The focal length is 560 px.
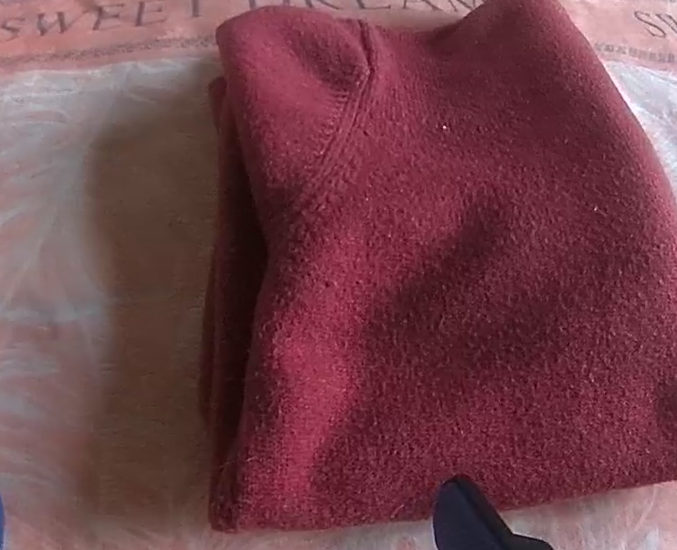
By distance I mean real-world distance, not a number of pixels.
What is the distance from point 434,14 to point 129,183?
0.951 ft

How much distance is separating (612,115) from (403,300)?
0.158 meters

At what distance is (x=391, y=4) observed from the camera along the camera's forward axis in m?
0.435

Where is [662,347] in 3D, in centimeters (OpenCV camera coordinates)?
(14.5, 2.7, 21.6)

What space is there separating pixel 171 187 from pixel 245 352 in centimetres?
13.6

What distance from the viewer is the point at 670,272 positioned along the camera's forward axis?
221 millimetres

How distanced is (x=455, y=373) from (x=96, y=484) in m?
0.162

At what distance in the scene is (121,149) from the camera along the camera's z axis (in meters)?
0.323

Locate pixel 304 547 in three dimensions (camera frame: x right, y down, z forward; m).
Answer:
(-0.010, 0.113, 0.215)

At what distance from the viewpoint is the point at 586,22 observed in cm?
46.9

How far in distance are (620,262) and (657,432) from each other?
7.4cm

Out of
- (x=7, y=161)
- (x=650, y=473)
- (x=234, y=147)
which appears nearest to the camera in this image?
(x=650, y=473)

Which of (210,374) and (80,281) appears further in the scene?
(80,281)

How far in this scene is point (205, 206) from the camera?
303mm

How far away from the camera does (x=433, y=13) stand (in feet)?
1.417

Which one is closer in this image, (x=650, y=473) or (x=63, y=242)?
(x=650, y=473)

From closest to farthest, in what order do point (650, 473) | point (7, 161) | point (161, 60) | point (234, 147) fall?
1. point (650, 473)
2. point (234, 147)
3. point (7, 161)
4. point (161, 60)

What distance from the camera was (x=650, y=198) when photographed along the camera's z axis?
0.235 meters

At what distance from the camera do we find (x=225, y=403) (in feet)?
0.679

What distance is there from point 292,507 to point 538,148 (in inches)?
7.82

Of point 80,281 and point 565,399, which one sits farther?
point 80,281

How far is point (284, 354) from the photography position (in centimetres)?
19.8

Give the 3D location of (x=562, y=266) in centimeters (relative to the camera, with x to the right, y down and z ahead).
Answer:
(9.6, -0.5, 22.7)
